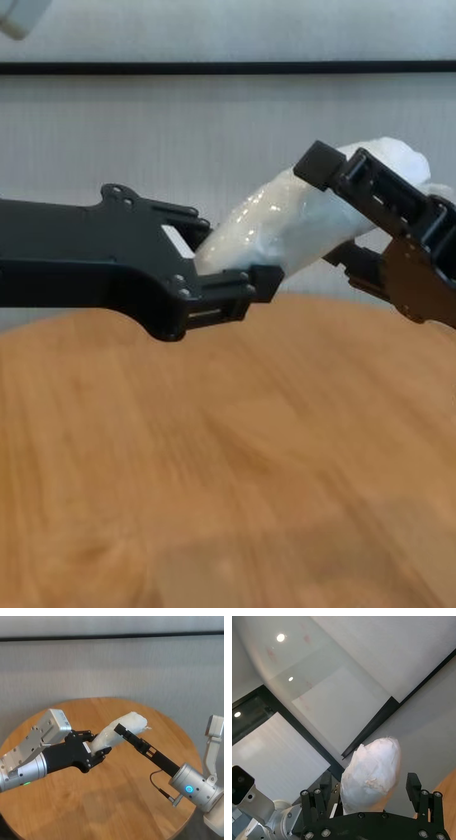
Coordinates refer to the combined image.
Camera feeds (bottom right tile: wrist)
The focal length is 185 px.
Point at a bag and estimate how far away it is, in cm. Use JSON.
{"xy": [371, 775], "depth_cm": 12.5}
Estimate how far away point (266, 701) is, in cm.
240.0
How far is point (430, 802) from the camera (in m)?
0.134
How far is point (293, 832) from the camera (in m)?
0.271
